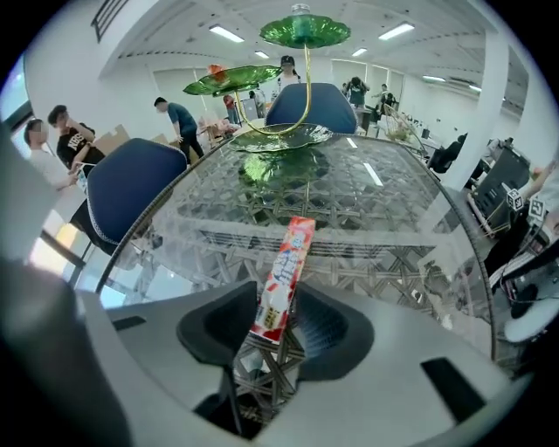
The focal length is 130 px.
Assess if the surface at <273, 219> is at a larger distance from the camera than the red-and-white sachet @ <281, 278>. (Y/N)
Y
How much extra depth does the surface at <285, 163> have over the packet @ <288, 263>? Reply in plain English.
Something like 0.163 m.
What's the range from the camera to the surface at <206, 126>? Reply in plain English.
Somewhere near 2.521 m.
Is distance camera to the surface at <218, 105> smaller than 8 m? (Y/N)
Y
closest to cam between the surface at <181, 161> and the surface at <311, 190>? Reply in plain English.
Pretty sure it's the surface at <311, 190>.
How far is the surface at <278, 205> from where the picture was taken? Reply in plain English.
Close to 0.192 m.
